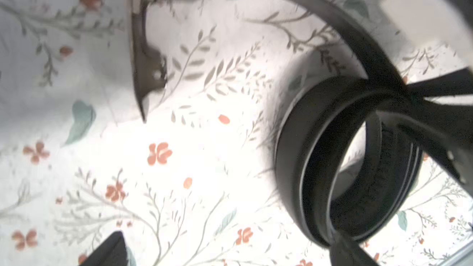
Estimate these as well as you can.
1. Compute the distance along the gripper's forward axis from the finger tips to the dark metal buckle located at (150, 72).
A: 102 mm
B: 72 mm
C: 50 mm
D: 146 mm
B
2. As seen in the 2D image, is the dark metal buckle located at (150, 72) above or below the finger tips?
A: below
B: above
B
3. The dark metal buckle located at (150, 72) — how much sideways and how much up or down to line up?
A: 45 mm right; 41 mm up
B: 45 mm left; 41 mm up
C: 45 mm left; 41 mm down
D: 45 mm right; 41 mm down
B
